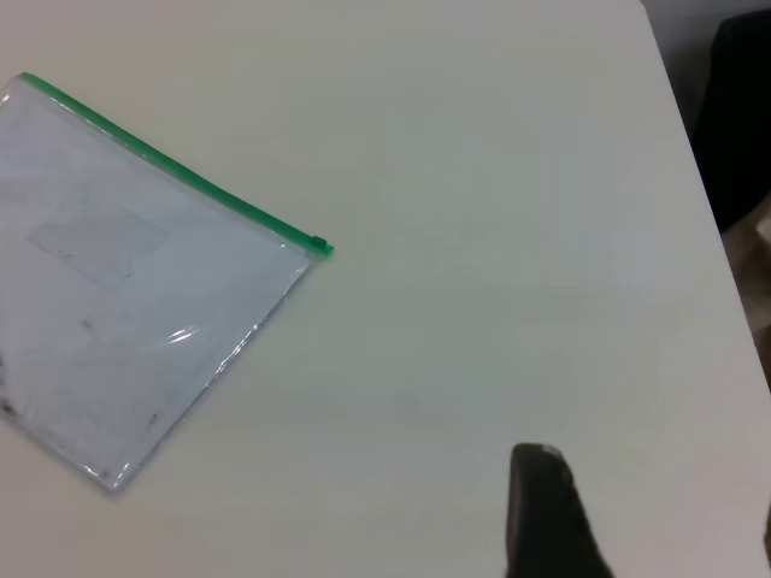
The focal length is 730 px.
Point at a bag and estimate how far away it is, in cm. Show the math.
Location: (134, 301)
Endpoints: (20, 428), (172, 160)
Size in the image = sqrt((172 - 20)**2 + (428 - 160)**2) = 308 px
True size ~ 23.4 cm
Depth = focal length * true size / size in the image = 730 * 23.4 / 308 = 55.5 cm
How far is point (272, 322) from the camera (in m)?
0.53
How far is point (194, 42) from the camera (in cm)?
66.4
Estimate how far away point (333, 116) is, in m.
0.62
